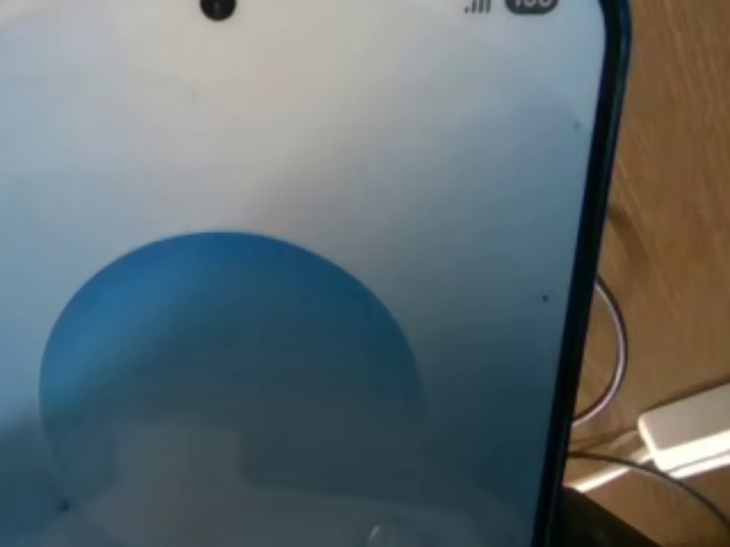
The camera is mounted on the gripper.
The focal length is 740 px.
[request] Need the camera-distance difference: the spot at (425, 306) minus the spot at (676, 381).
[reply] -13.7 inches
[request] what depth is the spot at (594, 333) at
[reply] 14.5 inches
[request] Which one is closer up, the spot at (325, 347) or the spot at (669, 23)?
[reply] The spot at (325, 347)
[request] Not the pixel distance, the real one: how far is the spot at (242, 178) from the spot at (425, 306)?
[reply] 0.9 inches
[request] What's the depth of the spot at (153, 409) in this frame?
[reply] 3.2 inches
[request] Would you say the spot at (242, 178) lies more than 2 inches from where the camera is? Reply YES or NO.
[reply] YES
